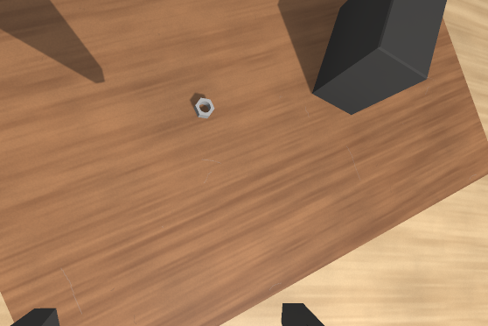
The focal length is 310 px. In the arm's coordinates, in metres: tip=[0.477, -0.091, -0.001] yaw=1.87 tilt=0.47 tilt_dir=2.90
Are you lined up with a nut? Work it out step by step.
Nut: pixel (207, 104)
Spot straight below the gripper: (149, 260)
Offset right in the image: about 0.031 m
Offset up in the image: about 0.087 m
Image right, in the arm's axes = (cos(yaw), sin(yaw)) = (cos(1.87), sin(1.87)) = (-0.295, 0.956)
Image up, in the arm's axes = (-sin(yaw), cos(yaw)) = (-0.956, -0.295)
Move = offset right * image right + offset up * image up = 0.031 * (-0.295, 0.956) + 0.087 * (-0.956, -0.295) = (-0.092, 0.004) m
Goal = tip + move = (0.477, -0.091) + (-0.092, 0.004) = (0.385, -0.087) m
Distance to move = sqrt((-0.092)^2 + 0.004^2) = 0.092 m
Lined up (within 0.02 m)? 0.092 >= 0.02, so no
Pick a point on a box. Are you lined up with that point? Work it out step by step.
Box: pixel (380, 44)
Spot straight below the gripper: (149, 260)
Offset right in the image: about 0.102 m
Offset up in the image: about 0.104 m
Image right, in the arm's axes = (cos(yaw), sin(yaw)) = (cos(1.87), sin(1.87)) = (-0.295, 0.956)
Image up, in the arm's axes = (-sin(yaw), cos(yaw)) = (-0.956, -0.295)
Move = offset right * image right + offset up * image up = 0.102 * (-0.295, 0.956) + 0.104 * (-0.956, -0.295) = (-0.130, 0.067) m
Goal = tip + move = (0.477, -0.091) + (-0.130, 0.067) = (0.347, -0.024) m
Distance to move = sqrt((-0.130)^2 + 0.067^2) = 0.146 m
Lined up (within 0.02 m)? 0.146 >= 0.02, so no
